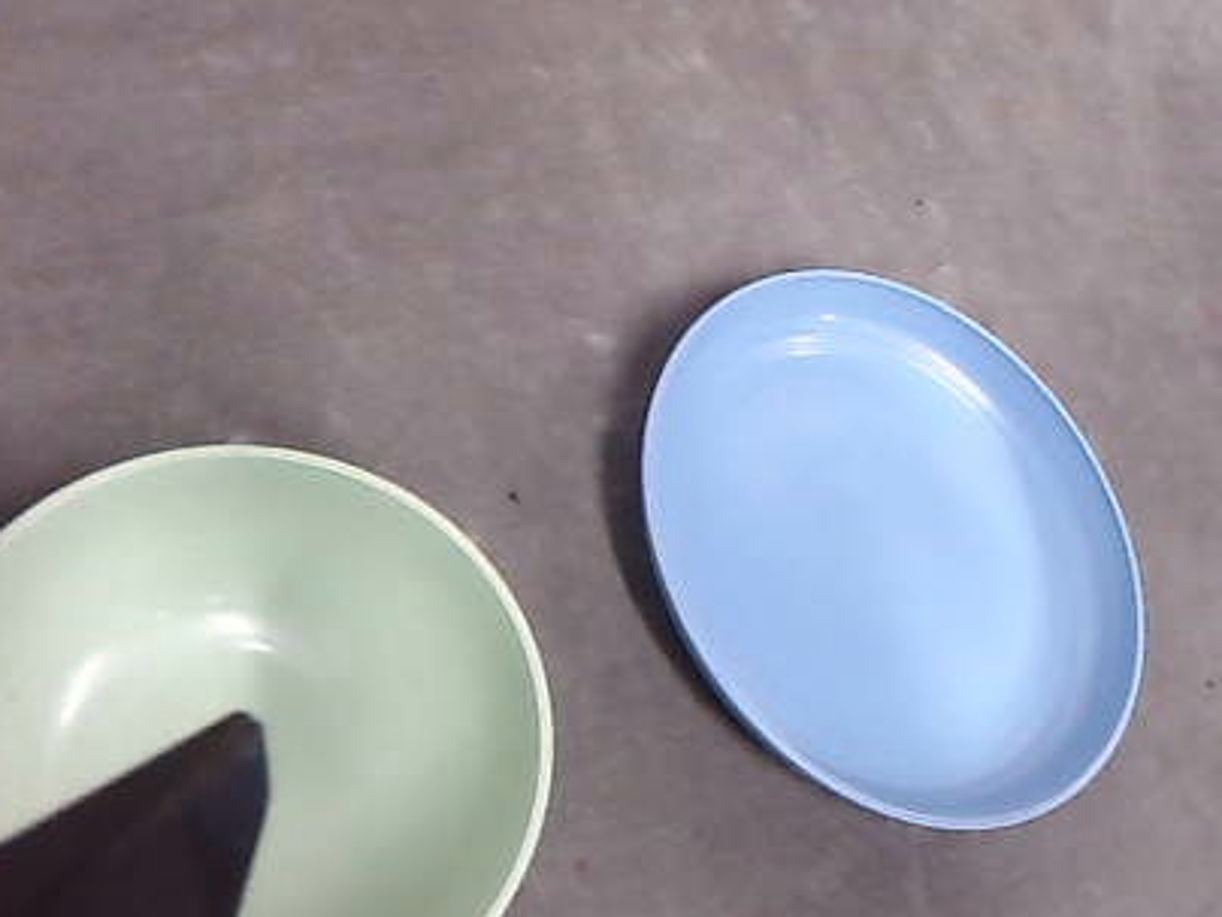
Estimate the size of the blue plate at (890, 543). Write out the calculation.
Real size: about 19.7 cm
Opposite edges: (721, 298), (1058, 804)
Size in pixels = sqrt((1058 - 721)^2 + (804 - 298)^2) = 608 px
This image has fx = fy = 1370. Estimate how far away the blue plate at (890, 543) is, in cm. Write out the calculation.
Distance = focal length * real size / size in pixels = 1370 * 19.7 / 608 = 44.4 cm
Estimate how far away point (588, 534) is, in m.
0.427
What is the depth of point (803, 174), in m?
0.555
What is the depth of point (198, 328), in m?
0.397
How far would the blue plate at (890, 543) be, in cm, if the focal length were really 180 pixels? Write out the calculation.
Distance = focal length * real size / size in pixels = 180 * 19.7 / 608 = 5.8 cm
